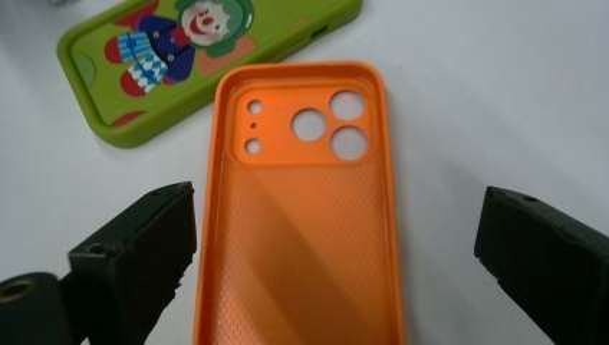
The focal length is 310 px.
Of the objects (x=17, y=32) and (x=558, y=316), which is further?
(x=17, y=32)

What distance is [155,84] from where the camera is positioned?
149mm

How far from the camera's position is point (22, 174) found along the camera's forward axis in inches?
5.99

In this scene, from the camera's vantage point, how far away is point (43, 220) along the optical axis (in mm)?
143

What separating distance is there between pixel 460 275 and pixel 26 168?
0.205 meters

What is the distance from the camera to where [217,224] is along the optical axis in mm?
132

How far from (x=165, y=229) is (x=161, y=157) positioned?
0.089 meters

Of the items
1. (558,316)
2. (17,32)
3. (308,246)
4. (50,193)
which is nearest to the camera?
(558,316)

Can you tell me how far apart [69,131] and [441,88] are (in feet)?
0.612

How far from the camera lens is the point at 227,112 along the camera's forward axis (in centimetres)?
14.6

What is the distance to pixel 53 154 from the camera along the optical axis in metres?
0.154

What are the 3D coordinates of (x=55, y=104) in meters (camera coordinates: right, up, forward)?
(-0.132, 0.036, 0.164)

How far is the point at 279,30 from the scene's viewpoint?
15.4 cm

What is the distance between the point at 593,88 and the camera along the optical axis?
143 mm

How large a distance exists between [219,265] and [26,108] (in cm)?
13.9

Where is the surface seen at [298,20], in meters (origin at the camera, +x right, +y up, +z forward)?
(-0.003, 0.075, 0.155)

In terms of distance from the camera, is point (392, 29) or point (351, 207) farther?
point (392, 29)

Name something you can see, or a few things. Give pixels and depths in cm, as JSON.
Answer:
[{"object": "green phone case", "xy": [194, 49], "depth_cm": 15.4}, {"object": "orange phone case", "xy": [302, 230], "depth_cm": 13.0}]
